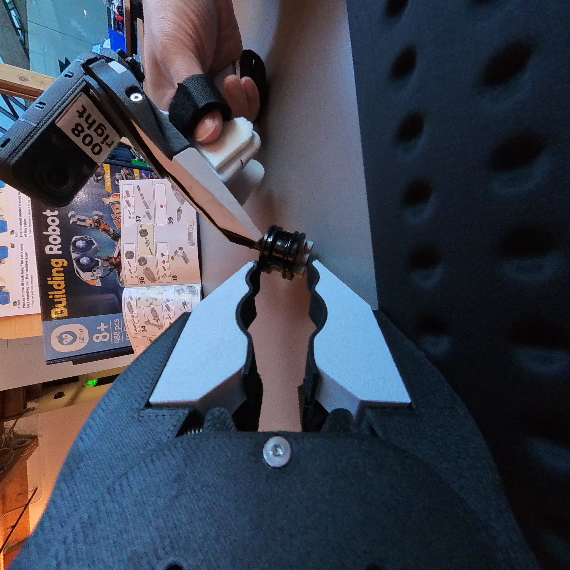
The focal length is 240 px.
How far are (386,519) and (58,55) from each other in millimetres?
5753

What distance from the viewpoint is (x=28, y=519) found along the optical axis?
4.277 metres

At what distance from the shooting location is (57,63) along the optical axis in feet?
11.216

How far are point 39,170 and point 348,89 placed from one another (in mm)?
203

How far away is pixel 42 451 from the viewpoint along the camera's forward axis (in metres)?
4.527

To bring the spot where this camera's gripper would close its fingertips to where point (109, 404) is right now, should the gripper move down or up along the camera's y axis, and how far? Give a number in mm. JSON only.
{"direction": "down", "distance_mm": 46}

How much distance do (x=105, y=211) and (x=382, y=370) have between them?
18.94 inches

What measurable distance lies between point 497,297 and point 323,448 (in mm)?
58

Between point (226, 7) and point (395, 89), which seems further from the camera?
point (226, 7)

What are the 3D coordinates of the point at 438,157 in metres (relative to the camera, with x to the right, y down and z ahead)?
(0.046, -0.038, 0.072)

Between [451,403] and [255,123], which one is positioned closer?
[451,403]

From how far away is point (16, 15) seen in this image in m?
3.337

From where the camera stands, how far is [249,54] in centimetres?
17.8

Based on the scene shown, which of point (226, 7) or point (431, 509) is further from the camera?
point (226, 7)

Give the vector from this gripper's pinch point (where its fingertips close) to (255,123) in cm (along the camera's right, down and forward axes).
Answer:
(-2.6, -13.0, 6.1)

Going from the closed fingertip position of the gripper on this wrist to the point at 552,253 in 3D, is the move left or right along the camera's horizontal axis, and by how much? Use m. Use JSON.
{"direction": "right", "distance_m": 0.060}

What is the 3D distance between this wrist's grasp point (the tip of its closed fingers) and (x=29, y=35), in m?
5.795

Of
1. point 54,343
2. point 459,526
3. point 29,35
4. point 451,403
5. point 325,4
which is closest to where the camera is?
point 459,526

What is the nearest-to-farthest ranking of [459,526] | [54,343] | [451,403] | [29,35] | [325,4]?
[459,526] < [451,403] < [325,4] < [54,343] < [29,35]

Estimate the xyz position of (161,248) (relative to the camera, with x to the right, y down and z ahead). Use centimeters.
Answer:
(-21.1, -6.3, 40.8)

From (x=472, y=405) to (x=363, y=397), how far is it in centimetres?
3.3

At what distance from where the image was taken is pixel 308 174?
0.157 metres

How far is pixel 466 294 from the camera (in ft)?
0.222

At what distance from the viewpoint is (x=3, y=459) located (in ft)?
13.457

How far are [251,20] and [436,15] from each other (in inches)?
8.58

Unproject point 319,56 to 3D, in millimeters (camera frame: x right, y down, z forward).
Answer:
(20, -134, 140)

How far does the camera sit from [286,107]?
0.567ft
